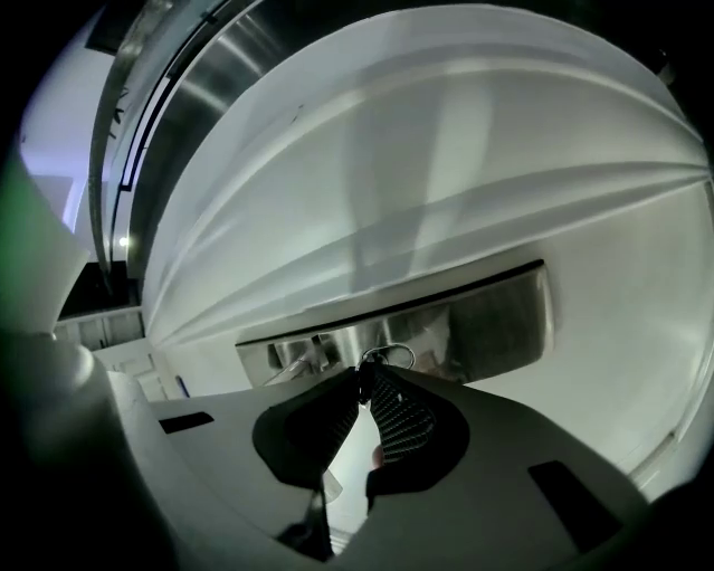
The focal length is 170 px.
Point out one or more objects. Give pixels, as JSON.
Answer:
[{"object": "key", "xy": [363, 379]}]

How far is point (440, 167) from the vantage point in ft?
0.217

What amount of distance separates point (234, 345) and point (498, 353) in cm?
28.4

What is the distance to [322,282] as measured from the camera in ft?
0.323

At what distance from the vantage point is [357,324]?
0.383 feet

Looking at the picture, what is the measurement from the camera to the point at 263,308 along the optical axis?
0.394ft

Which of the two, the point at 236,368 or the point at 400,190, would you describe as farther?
the point at 236,368

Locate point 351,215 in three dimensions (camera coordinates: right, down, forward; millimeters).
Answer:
(-3, -37, 84)

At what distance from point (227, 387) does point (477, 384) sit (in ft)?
1.186

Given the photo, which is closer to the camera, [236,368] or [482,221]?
[482,221]

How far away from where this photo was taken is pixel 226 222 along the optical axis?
0.103 m

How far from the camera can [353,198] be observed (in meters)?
0.082

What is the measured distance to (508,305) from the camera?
0.080 meters

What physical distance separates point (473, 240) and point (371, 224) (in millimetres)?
51

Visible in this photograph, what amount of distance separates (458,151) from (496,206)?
3.2 centimetres

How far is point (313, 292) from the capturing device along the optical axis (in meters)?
0.102

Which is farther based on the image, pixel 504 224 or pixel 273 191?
pixel 273 191

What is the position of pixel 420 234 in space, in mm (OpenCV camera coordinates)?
(31, -25, 77)
